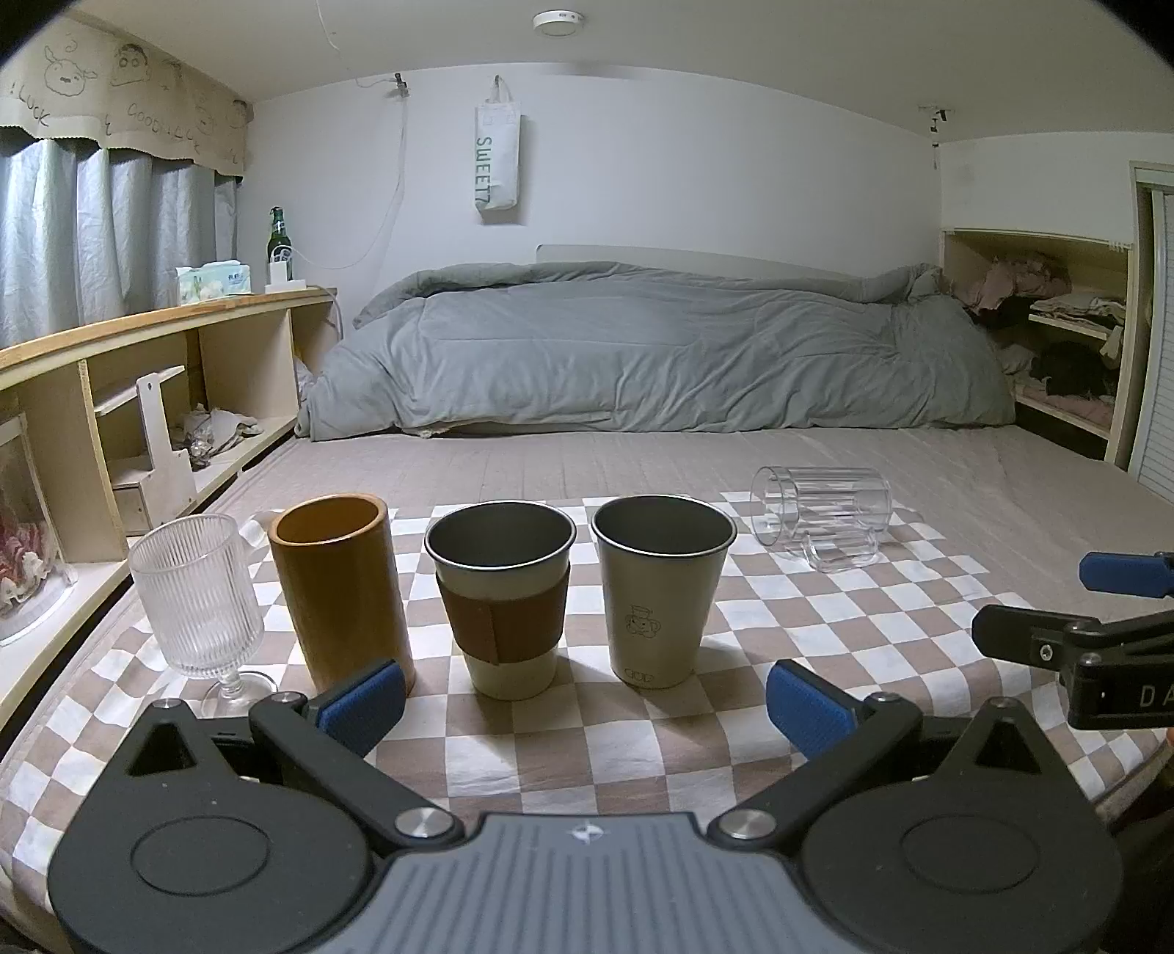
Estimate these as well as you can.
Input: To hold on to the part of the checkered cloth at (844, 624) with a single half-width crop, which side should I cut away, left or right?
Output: Left
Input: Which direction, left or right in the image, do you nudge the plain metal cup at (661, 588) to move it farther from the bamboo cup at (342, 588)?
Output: Right
